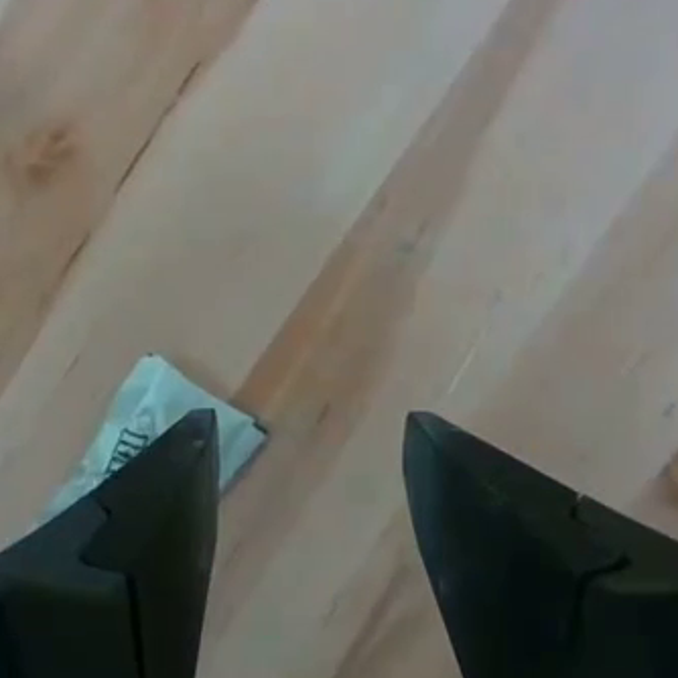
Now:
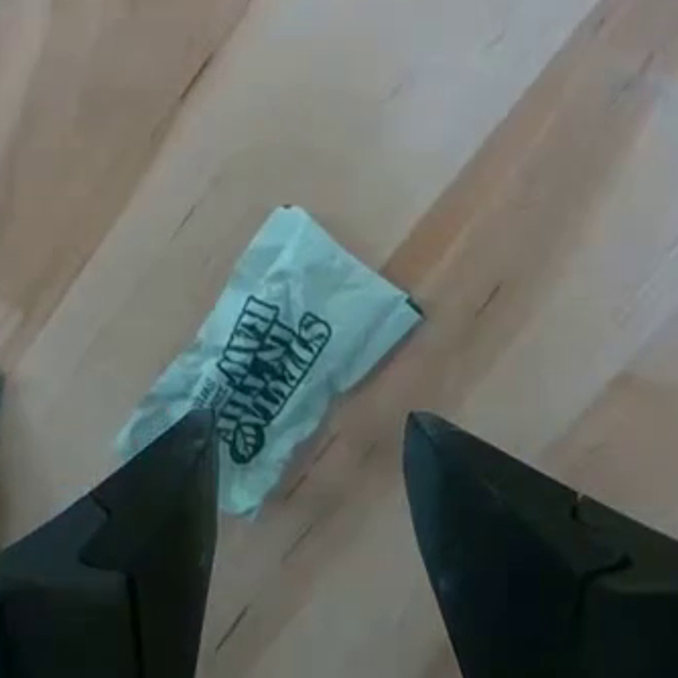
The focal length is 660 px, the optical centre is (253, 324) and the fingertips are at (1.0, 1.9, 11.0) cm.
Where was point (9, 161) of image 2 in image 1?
out of view
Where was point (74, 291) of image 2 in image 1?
out of view
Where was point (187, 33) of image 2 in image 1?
[65, 223]
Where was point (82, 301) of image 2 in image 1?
out of view
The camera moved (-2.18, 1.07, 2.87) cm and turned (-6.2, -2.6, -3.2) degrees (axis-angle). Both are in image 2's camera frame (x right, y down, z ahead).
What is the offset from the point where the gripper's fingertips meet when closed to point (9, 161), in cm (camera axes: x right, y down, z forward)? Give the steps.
In image 1: out of view, so can't triangulate
Estimated depth ≈ 11.9 cm
Right of the camera = (x - centre x) × depth / focal length = (9 - 253) × 11.9 / 660 = -4.4 cm
Down from the camera = (y - centre y) × depth / focal length = (161 - 324) × 11.9 / 660 = -2.9 cm
From the fingertips = (right, down, depth) - fingertips = (-4.4, -2.9, 11.9) - (1.0, 1.9, 11.0) = (-5.4, -4.8, 0.9) cm
Would the fingertips close on that exact spot? no
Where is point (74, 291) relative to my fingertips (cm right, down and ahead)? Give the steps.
In image 1: out of view, so can't triangulate
Estimated depth ≈ 12.4 cm
Right of the camera = (x - centre x) × depth / focal length = (74 - 253) × 12.4 / 660 = -3.4 cm
Down from the camera = (y - centre y) × depth / focal length = (291 - 324) × 12.4 / 660 = -0.6 cm
From the fingertips = (right, down, depth) - fingertips = (-3.4, -0.6, 12.4) - (1.0, 1.9, 11.0) = (-4.4, -2.5, 1.4) cm
Would the fingertips close on that exact spot? no
